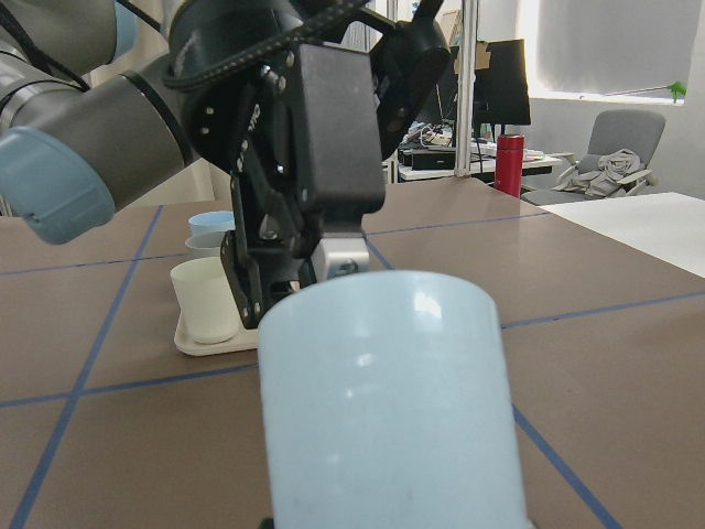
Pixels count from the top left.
Input: Distance to the surface at column 223, row 82 exceeds distance to the surface at column 435, row 337 by how much, in metres? Use a full sentence.
Output: The front-to-back separation from the surface at column 435, row 337 back to the surface at column 223, row 82 is 0.097 meters.
Input: Determine the distance from the surface at column 158, row 223 to the surface at column 52, row 430. I need it in metres. Use a full sentence.
Output: The distance of the surface at column 158, row 223 from the surface at column 52, row 430 is about 0.677 meters.
Input: Distance from camera to the surface at column 137, row 294: does it exceed 1 meter?
Output: nope
Input: ok so the surface at column 452, row 285 and the surface at column 158, row 223, which one is further away from the camera in this shot
Use a full sentence.
Output: Of the surface at column 452, row 285 and the surface at column 158, row 223, the one farther from the camera is the surface at column 158, row 223.
Input: What depth does the camera see the surface at column 52, row 430 at, in metres? Use a full sentence.
Output: The distance between the camera and the surface at column 52, row 430 comes out to 0.454 meters.
